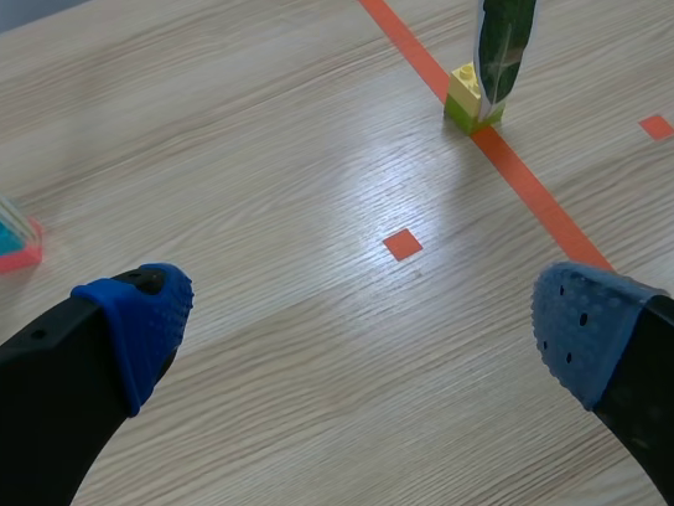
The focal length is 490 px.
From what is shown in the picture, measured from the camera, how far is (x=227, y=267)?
338 mm

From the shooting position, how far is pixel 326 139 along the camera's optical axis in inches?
15.07

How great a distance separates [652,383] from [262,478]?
0.242 metres

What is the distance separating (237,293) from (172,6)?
311mm

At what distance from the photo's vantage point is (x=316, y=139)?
0.384 meters

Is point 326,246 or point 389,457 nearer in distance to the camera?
point 389,457

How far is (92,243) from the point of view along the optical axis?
1.162 ft

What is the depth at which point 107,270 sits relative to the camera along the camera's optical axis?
0.343 metres

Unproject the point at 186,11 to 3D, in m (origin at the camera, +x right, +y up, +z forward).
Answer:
(-0.144, 0.230, 0.462)

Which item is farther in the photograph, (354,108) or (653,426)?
(354,108)

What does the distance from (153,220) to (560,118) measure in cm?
31.8

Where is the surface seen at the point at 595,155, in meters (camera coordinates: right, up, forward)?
(0.188, 0.071, 0.360)

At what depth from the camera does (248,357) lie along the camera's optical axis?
0.308m

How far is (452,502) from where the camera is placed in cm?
26.5

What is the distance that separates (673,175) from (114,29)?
48.8 centimetres

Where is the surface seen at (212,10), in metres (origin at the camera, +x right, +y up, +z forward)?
(-0.118, 0.229, 0.459)

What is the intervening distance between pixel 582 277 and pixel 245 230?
0.924 feet

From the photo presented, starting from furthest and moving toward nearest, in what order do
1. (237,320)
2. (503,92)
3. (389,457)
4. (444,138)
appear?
(444,138) > (503,92) > (237,320) > (389,457)

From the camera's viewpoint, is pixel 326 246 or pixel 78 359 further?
pixel 326 246

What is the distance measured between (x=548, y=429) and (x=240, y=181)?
26.5 cm

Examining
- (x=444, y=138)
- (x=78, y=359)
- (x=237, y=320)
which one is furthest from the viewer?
(x=444, y=138)

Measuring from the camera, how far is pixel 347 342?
0.309 metres

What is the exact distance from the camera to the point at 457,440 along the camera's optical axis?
0.914ft
